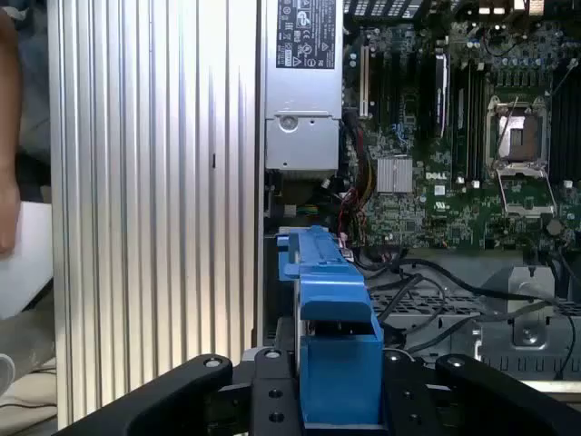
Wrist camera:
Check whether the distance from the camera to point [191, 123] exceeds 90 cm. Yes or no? No.
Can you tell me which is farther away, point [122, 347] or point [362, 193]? For point [122, 347] versus point [362, 193], the deeper object is point [122, 347].
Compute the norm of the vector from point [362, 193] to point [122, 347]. The straight-line distance between point [362, 193] and point [122, 347] is 36.7 cm.
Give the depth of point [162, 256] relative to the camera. The depth of point [162, 256] is 47.0 cm.
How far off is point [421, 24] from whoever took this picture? The distance between the camera and point [421, 24] comes out to 44.5 cm.
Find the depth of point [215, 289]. Along the camera's viewing axis, point [215, 289] is 47.3 cm out.
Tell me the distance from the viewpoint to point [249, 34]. From where the picture was taken, point [249, 34] is about 46.7 cm away.
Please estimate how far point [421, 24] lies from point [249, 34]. Measured in 3D, the distance from point [421, 24] to point [249, 34] is 21.9 cm.
